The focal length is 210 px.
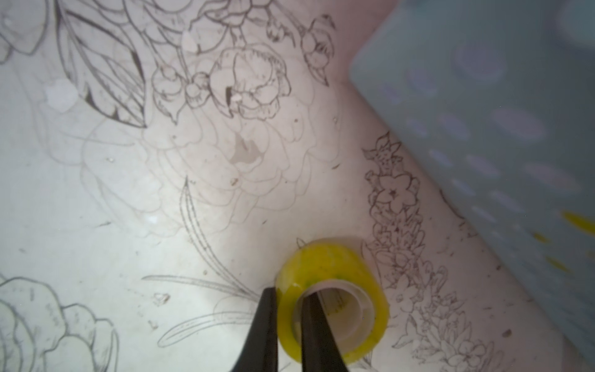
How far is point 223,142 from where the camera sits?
0.089m

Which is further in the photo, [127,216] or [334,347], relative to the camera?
[127,216]

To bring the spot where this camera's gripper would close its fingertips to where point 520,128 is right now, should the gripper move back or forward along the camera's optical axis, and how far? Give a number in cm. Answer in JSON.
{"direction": "back", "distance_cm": 5.1}

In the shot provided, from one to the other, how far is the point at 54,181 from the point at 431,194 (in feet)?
0.548

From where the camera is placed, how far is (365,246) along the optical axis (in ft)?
0.344

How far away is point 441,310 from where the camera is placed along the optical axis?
0.383ft

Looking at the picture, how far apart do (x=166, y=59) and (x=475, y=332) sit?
8.07 inches

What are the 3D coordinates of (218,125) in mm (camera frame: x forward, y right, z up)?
(88, -31, 23)

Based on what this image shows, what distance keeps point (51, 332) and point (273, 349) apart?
109mm

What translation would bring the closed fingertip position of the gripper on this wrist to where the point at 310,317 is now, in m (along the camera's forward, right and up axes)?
(-0.021, 0.006, 0.006)

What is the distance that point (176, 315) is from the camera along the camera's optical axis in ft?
0.327

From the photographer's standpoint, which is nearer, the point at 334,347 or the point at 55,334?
the point at 334,347

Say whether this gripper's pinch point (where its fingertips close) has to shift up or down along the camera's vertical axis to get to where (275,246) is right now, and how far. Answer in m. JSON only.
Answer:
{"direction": "up", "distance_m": 0.022}

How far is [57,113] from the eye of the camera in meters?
0.080

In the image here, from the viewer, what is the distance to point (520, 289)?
0.396 feet

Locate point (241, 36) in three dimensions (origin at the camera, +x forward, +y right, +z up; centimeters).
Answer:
(8.3, -2.0, 5.4)

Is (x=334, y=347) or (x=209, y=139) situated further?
(x=209, y=139)

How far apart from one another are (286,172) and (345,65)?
0.163 feet

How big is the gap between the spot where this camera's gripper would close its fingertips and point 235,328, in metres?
0.035

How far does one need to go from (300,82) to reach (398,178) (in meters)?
0.062

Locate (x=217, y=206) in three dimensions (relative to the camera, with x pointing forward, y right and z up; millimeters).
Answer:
(93, -34, -10)

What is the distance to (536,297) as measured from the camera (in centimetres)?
11.4

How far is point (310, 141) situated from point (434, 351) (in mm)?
135

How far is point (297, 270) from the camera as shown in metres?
0.087

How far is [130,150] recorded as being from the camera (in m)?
0.085
